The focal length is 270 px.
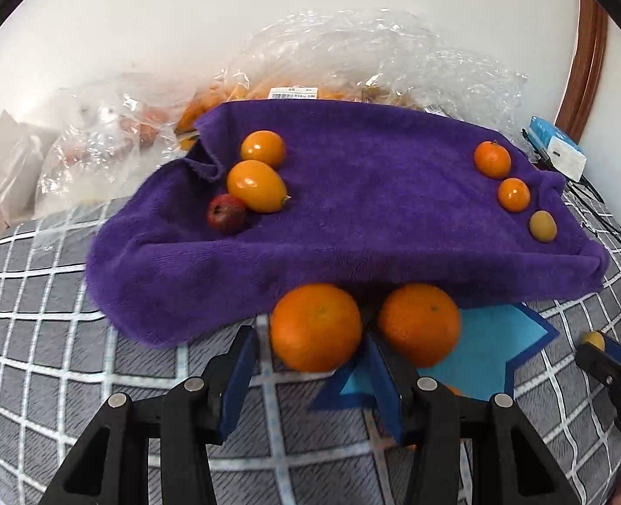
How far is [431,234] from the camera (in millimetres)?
168

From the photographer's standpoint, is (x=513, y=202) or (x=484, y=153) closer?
(x=513, y=202)

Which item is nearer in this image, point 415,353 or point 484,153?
point 415,353

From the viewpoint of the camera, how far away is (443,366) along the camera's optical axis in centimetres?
11.6

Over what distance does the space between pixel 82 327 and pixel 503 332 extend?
0.834ft

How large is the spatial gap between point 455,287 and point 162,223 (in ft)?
0.498

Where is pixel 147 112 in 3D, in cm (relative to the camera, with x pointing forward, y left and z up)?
(20.6, 16.0, 14.0)

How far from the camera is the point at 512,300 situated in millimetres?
134

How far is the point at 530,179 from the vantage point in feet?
0.648

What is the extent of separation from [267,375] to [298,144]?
0.653 ft

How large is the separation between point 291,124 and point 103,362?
24.7 cm

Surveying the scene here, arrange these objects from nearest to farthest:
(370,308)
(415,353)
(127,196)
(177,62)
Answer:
(415,353) → (370,308) → (127,196) → (177,62)

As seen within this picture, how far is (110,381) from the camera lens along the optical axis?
97 mm

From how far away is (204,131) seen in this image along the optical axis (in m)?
0.192

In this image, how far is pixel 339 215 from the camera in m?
0.173

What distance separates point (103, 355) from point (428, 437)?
5.96 inches

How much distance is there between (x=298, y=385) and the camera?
109mm

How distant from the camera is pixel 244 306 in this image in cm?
12.1

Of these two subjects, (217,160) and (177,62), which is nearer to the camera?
(217,160)

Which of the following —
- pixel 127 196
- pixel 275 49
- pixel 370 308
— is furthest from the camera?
pixel 275 49

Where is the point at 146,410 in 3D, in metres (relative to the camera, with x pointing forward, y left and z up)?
(0.060, 0.050, -0.047)

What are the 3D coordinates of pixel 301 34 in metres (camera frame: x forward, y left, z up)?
(0.254, 0.011, 0.272)

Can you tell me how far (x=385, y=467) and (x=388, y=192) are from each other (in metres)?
0.176
